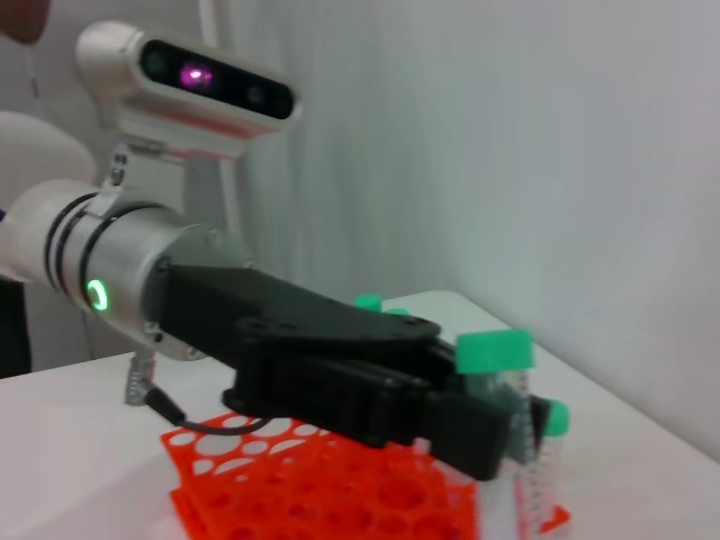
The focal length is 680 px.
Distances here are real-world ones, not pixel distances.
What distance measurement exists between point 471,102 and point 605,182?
189 millimetres

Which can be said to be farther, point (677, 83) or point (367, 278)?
point (367, 278)

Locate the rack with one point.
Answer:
[305, 485]

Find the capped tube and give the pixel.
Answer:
(495, 354)

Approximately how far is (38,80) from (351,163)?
2.298ft

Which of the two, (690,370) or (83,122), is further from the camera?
(83,122)

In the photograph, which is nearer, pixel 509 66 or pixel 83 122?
pixel 509 66

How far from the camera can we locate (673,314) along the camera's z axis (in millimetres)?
499

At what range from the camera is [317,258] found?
3.706 feet

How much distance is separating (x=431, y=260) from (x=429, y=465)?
0.406 meters

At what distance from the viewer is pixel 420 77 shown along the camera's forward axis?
0.749 metres

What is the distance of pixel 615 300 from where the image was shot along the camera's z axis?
547 millimetres

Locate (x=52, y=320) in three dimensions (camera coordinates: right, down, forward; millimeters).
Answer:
(-629, 97, 1372)

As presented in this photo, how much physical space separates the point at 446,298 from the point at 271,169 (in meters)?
0.627

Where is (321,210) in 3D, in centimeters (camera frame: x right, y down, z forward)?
(-7.4, -9.6, 107.7)

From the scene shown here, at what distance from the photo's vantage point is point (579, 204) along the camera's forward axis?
0.564 metres

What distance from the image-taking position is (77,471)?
1.629 feet

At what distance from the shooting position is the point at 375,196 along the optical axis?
35.48 inches

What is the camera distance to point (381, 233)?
0.905 m
